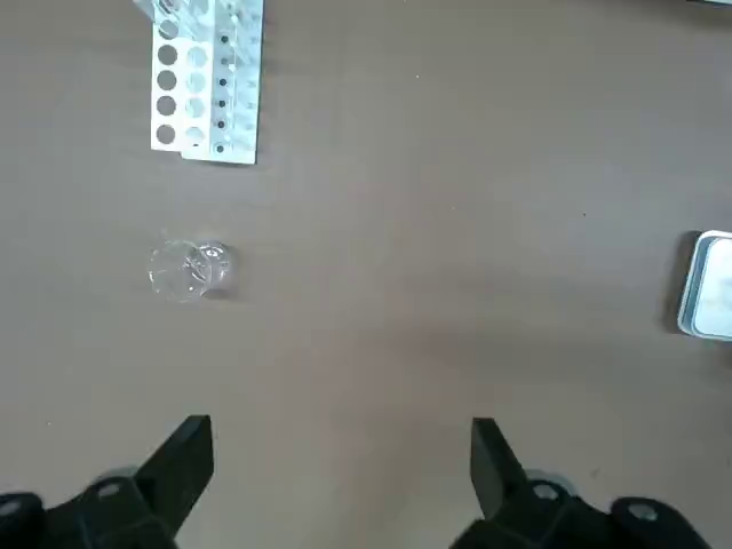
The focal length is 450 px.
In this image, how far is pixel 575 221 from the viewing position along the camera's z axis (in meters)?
0.625

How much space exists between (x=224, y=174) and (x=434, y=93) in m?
0.310

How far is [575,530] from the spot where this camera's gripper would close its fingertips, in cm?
8.4

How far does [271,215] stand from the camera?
62.6 cm

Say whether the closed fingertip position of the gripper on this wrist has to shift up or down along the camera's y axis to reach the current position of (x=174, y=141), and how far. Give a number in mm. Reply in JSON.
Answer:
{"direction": "up", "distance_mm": 216}

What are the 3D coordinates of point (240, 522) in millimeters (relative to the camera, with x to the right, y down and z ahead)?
(-199, 378, 690)

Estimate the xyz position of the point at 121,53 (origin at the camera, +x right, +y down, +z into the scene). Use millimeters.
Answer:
(-335, -310, 598)

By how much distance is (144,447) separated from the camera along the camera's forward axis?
26.54 inches

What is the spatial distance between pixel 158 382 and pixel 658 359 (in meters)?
0.745

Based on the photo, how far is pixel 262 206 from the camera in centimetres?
62.5

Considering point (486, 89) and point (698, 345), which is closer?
point (486, 89)

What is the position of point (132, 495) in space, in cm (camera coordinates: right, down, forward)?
(-5.1, 4.7, 9.5)

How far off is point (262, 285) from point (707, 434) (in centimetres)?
70.4

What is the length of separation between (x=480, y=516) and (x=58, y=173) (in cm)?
80.2

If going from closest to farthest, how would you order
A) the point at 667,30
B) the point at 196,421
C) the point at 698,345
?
the point at 196,421, the point at 667,30, the point at 698,345

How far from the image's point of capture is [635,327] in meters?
0.646

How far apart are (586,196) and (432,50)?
29.2 cm

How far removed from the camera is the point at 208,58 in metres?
0.507

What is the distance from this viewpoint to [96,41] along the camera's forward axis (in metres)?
0.596

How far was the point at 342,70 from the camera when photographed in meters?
0.600

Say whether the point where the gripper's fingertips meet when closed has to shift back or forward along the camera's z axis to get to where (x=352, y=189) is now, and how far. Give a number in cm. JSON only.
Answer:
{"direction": "forward", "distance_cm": 46.5}

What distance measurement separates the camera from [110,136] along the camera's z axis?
61.3 centimetres

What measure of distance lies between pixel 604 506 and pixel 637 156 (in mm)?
529

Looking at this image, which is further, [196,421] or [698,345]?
[698,345]

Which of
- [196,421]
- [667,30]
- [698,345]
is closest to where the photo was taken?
[196,421]

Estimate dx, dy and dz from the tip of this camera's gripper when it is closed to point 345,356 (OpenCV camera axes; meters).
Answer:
(-0.024, 0.060, 0.497)

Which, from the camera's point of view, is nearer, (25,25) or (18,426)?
(25,25)
